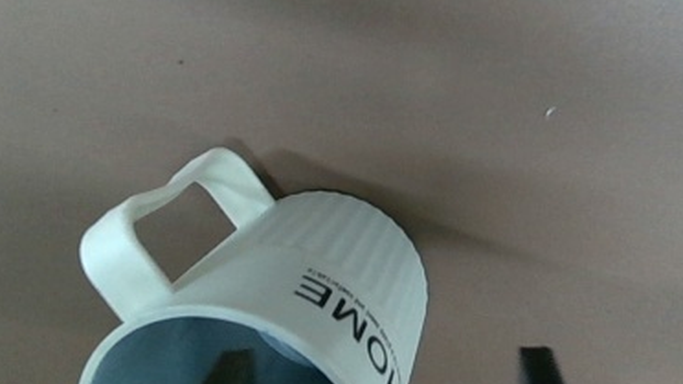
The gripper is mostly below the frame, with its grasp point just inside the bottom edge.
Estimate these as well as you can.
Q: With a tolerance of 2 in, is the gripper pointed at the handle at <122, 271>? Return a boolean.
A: False
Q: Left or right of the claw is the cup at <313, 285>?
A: Left
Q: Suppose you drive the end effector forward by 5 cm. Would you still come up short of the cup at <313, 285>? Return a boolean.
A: False
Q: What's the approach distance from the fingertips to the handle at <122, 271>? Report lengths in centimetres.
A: 2.5 cm
